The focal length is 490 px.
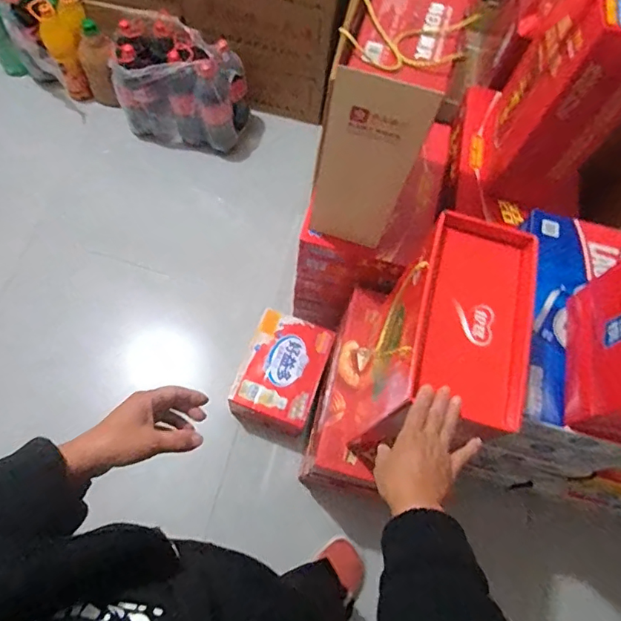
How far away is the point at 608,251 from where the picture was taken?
939 millimetres

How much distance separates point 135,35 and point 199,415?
4.681 ft

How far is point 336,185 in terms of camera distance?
90.4 cm

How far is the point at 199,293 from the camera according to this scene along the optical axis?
195.1cm

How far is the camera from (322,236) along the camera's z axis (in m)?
1.041

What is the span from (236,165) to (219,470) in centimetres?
104.3

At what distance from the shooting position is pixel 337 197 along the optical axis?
3.076ft

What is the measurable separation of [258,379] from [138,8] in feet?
3.957

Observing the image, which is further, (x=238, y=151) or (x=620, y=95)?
(x=238, y=151)

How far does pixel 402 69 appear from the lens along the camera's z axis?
2.281 feet

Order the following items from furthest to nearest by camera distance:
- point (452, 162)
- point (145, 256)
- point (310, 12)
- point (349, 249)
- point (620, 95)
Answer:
point (145, 256), point (310, 12), point (452, 162), point (349, 249), point (620, 95)

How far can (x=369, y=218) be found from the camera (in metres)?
0.975

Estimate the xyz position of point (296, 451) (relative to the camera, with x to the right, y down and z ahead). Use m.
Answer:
(-0.040, 0.382, 1.346)

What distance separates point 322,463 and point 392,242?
1.639 feet

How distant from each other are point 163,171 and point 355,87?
4.283 feet

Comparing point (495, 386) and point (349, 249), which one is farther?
point (349, 249)

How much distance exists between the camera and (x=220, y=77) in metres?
1.479

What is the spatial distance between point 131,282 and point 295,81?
41.60 inches

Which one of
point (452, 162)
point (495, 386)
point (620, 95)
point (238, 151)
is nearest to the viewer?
point (495, 386)

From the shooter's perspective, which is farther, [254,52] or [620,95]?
[254,52]

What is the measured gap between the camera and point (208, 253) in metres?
1.902

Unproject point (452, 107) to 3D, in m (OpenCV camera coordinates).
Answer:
(0.385, -0.556, 1.356)

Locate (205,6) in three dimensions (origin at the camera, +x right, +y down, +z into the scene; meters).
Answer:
(-0.319, -0.924, 1.458)
